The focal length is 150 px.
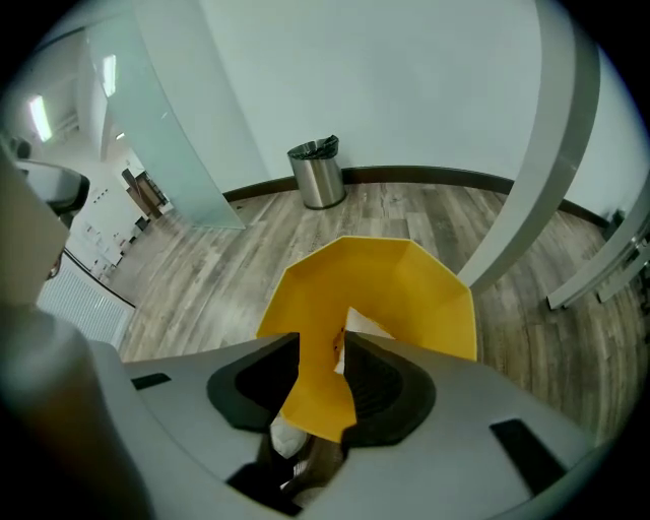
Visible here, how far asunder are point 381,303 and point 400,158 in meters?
0.79

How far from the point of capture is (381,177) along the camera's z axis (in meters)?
0.79

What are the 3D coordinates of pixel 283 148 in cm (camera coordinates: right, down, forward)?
(-23.3, -64.0, 78.6)

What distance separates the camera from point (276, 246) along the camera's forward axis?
0.67 metres

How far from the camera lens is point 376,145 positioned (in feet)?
2.19

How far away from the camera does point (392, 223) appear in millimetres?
595

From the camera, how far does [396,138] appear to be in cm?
60.9

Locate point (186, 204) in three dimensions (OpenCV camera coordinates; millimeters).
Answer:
(-1014, -385, 881)

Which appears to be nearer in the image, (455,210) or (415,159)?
(455,210)

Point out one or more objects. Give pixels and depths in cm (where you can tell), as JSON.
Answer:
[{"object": "yellow trash can", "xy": [406, 273], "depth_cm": 21.2}, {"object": "steel waste bin", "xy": [317, 172], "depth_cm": 62.5}, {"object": "glass panel", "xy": [164, 111]}]

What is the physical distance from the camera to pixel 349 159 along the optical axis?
0.77m

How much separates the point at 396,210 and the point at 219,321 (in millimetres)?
869

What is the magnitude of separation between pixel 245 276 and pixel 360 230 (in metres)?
0.52

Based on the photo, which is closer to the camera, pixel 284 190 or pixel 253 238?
pixel 253 238

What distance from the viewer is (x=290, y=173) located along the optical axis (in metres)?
0.91

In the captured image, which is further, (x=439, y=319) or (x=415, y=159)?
(x=415, y=159)

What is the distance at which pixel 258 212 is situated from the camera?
36.03 inches

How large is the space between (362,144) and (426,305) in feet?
2.68
